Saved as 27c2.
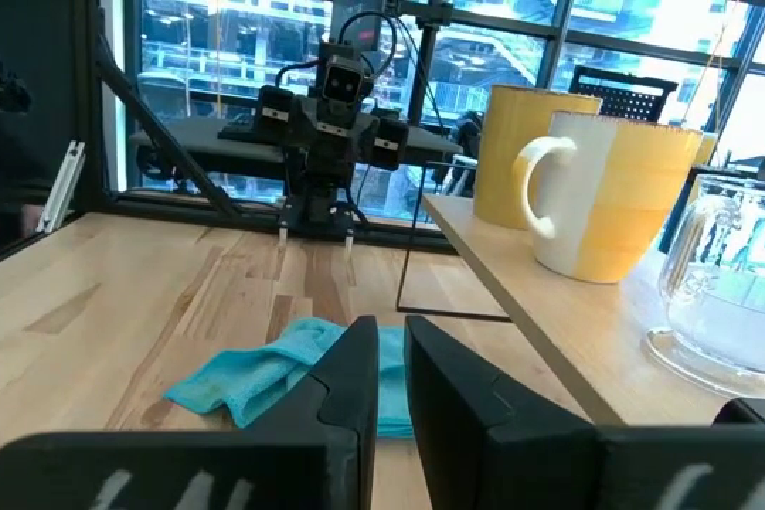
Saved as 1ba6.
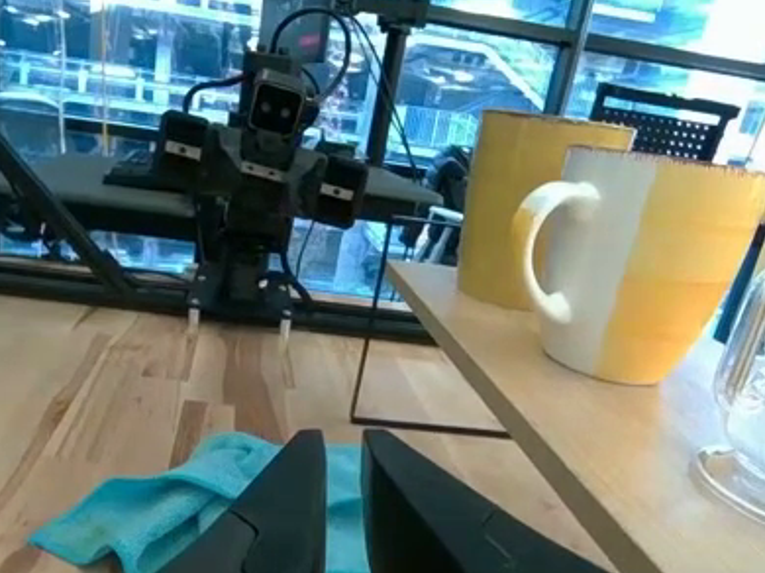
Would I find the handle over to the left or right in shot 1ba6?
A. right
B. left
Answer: A
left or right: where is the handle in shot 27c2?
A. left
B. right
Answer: B
